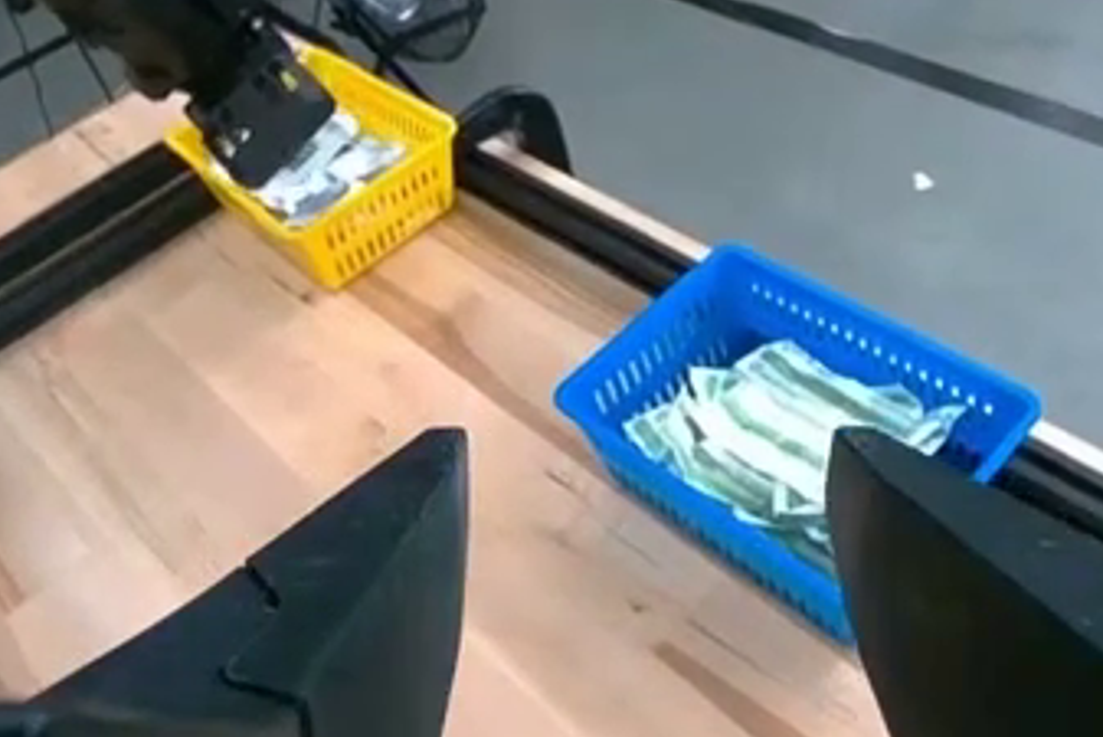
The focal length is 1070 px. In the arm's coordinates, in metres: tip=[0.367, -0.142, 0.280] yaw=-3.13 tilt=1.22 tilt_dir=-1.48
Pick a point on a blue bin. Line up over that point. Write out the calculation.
Blue bin: at (744, 302)
Spot straight below the gripper: below the picture
Error right in the picture ≈ 0.017 m
Error up in the picture ≈ 0.281 m
Picture right, in the arm's axes = (cos(yaw), sin(yaw)) = (cos(-3.13), sin(-3.13)) = (-1.000, -0.012)
Picture up, in the arm's axes = (-sin(yaw), cos(yaw)) = (0.012, -1.000)
Move = error right × picture right + error up × picture up = 0.017 × (-1.000, -0.012) + 0.281 × (0.012, -1.000) = (-0.014, -0.281) m
Goal = tip + move = (0.367, -0.142) + (-0.014, -0.281) = (0.353, -0.423) m
Length of the move = √((-0.014)² + (-0.281)²) = 0.281 m
Lined up to begin with (within 0.02 m)? 0.281 ≥ 0.02, so no
